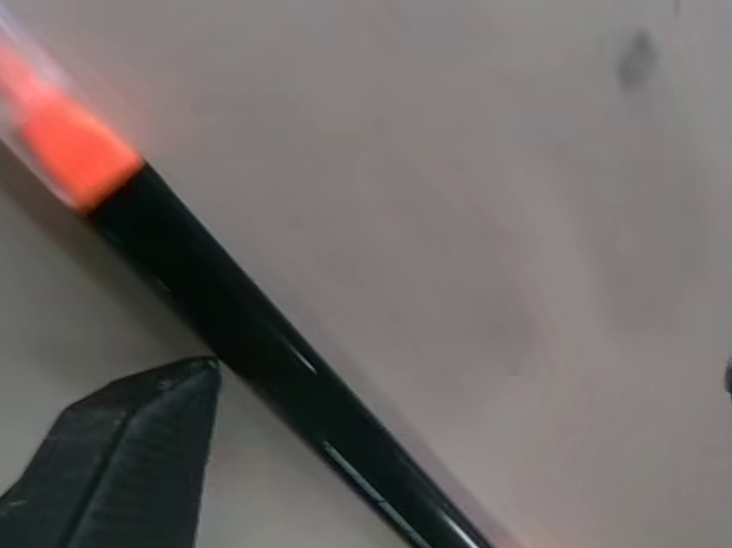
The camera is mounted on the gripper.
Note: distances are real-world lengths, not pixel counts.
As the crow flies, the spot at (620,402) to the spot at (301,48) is 7.0 cm.
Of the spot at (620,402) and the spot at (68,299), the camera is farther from the spot at (620,402).
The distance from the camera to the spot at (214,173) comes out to 10.1 cm.
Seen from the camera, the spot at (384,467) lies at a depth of 10.8 cm.
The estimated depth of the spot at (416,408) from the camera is 11.2 cm.
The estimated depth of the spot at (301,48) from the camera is 10.2 cm.
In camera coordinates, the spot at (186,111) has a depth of 9.9 cm.
